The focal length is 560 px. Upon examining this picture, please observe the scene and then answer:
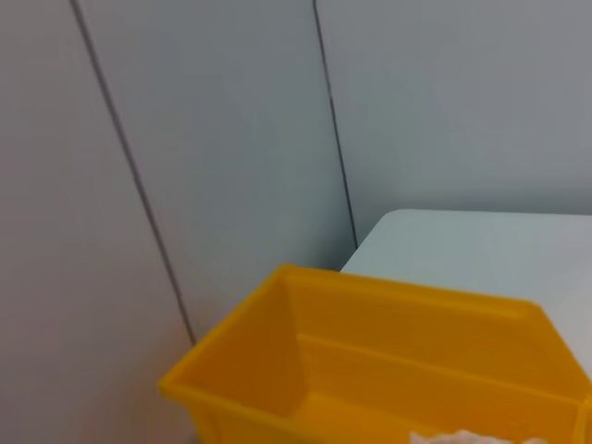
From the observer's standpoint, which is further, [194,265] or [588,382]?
[194,265]

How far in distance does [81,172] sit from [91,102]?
4.4cm

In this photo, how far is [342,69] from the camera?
0.719 metres

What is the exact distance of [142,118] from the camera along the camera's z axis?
38.7 centimetres

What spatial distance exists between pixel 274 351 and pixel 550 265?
31.2cm

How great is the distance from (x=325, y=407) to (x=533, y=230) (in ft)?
1.080

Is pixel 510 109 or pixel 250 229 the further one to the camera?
pixel 510 109

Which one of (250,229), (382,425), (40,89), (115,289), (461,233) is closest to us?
(40,89)

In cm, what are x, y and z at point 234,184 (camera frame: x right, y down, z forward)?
(-4.9, -3.6, 50.2)

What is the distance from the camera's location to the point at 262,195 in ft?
1.820

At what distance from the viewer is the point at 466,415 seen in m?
0.384

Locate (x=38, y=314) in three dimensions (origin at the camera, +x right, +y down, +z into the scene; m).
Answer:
(-0.140, 0.050, 0.317)

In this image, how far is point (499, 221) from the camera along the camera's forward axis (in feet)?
2.162

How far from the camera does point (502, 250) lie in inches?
23.79

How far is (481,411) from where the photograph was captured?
37.5cm

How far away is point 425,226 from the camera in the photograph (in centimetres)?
68.6

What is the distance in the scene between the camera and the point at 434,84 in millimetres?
684

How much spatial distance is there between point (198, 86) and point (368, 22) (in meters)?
0.313

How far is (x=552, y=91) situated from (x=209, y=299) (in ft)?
1.486

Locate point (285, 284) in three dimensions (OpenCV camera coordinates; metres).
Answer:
(-0.003, 0.046, 0.426)

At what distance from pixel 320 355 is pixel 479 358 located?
125 mm

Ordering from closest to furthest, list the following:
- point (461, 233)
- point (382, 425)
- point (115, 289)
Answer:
point (115, 289) < point (382, 425) < point (461, 233)

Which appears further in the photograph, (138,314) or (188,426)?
(188,426)
